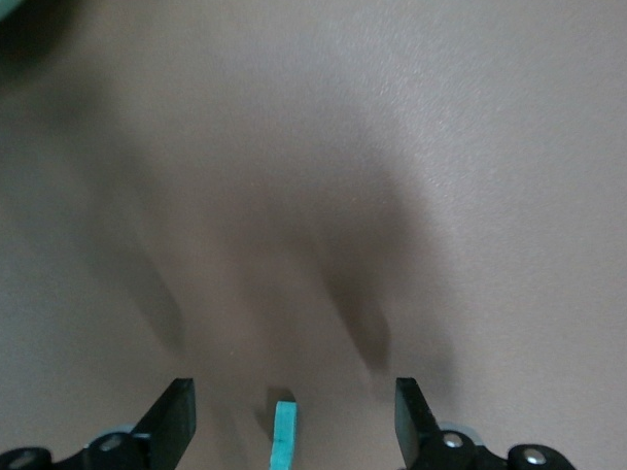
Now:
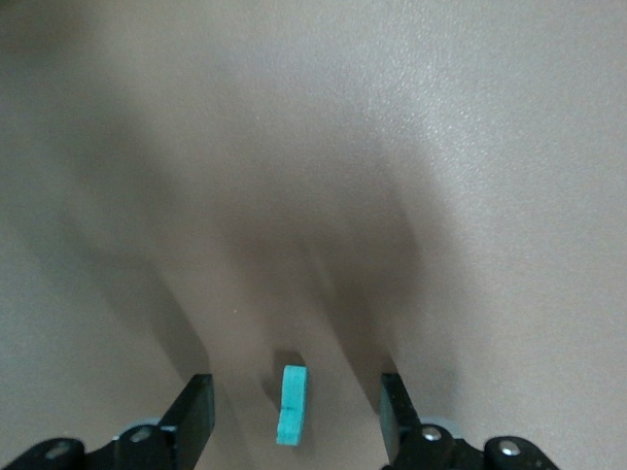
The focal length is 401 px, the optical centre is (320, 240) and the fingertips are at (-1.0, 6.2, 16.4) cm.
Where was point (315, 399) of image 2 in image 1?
[305, 430]
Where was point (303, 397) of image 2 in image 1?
[293, 431]
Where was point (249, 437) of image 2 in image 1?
[244, 466]
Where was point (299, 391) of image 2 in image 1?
[289, 425]
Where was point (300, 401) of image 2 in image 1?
[290, 435]
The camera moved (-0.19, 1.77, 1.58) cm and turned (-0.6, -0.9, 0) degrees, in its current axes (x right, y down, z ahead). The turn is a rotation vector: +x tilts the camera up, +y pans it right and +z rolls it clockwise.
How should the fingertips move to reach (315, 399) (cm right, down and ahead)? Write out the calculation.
Match in image 1: (305, 430)
Lens distortion: small
Without the rotation = (305, 430) rotated by (0.6, 0.9, 0) degrees = (311, 425)
Shift in y = 425 − 399 = 26 px
Pixels from centre = 425 − 240 = 185 px
Depth = (focal length × move down − pixels from centre × move ahead) ÷ shift = (401 × 1.77 − 185 × 1.58) ÷ 26 = (709.77 − 292.3) ÷ 26 = 417.47 ÷ 26 = 16.1 cm
Right of the camera = (x − centre x) × depth ÷ focal length = (315 − 320) × 16.1 ÷ 401 = -0.2 cm
Down from the camera = (y − centre y) × depth ÷ focal length = (399 − 240) × 16.1 ÷ 401 = 6.4 cm
Offset = (right, down, depth) − fingertips = (-0.2, 6.4, 16.1) − (-1.0, 6.2, 16.4) = (0.8, 0.2, -0.3) cm
Between the fingers? yes
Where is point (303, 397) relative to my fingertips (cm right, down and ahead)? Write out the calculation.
Match in image 1: (293, 431)
Lens distortion: small
Without the rotation = (293, 431) rotated by (0.6, 0.9, 0) degrees = (299, 426)
Shift in y = 426 − 397 = 29 px
Pixels from centre = 426 − 240 = 186 px
Depth = (focal length × move down − pixels from centre × move ahead) ÷ shift = (401 × 1.77 − 186 × 1.58) ÷ 29 = (709.77 − 293.88) ÷ 29 = 415.89 ÷ 29 = 14.3 cm
Right of the camera = (x − centre x) × depth ÷ focal length = (303 − 320) × 14.3 ÷ 401 = -0.6 cm
Down from the camera = (y − centre y) × depth ÷ focal length = (397 − 240) × 14.3 ÷ 401 = 5.6 cm
Offset = (right, down, depth) − fingertips = (-0.6, 5.6, 14.3) − (-1.0, 6.2, 16.4) = (0.4, -0.6, -2.1) cm
Between the fingers? yes
